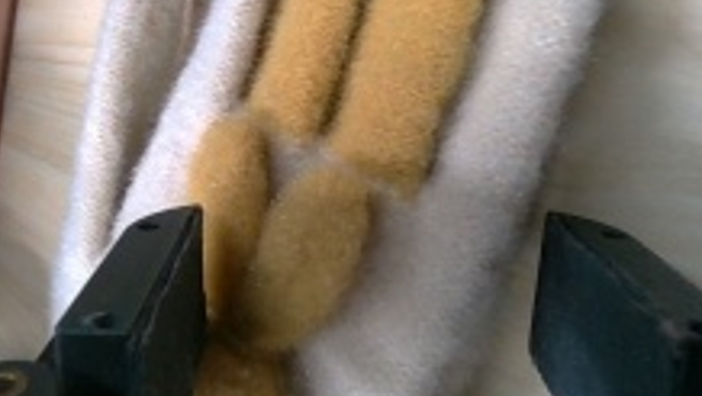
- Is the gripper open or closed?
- The gripper is open.
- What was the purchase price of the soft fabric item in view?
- The photo cannot tell.
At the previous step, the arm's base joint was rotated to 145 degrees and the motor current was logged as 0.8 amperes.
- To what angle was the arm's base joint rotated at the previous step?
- The base joint was rotated to 145 degrees.
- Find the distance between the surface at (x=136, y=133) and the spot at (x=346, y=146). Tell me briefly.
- Somewhere around 4 cm.
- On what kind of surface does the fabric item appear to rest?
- A pale, wood-like surface.
